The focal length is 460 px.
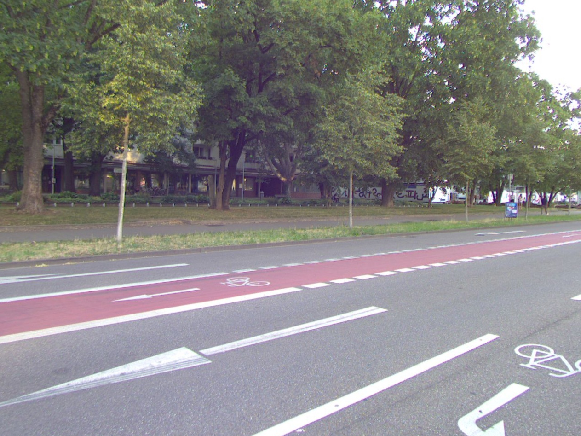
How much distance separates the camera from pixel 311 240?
50.1ft

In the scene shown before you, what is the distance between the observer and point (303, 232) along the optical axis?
17.1m

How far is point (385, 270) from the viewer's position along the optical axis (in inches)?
372

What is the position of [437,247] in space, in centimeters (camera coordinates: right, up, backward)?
(432, -84, -1406)

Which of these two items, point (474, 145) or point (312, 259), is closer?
point (312, 259)

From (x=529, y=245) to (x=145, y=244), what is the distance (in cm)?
1197

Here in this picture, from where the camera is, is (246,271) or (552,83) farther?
(552,83)

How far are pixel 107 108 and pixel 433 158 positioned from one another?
2416 centimetres

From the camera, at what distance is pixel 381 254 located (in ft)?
39.6

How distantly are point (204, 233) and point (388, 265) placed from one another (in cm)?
726

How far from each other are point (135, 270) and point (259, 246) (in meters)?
5.24

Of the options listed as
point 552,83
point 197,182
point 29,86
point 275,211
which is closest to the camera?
point 29,86

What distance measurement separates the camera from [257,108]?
17.4 m

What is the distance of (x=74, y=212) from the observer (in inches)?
701

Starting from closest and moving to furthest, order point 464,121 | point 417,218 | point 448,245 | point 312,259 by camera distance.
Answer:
point 312,259 < point 448,245 < point 464,121 < point 417,218

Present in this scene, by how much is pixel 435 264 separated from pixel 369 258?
1484 millimetres

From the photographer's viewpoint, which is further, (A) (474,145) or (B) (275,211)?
(A) (474,145)

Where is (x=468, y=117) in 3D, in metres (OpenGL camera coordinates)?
(9.77, 5.41, -26.10)

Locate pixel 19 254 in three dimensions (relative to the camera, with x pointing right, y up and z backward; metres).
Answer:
(-5.84, -0.77, -9.40)

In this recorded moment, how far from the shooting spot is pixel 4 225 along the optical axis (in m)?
13.7

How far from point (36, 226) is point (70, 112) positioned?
456 cm

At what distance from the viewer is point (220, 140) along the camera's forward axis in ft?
70.4

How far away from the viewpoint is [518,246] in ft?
49.7
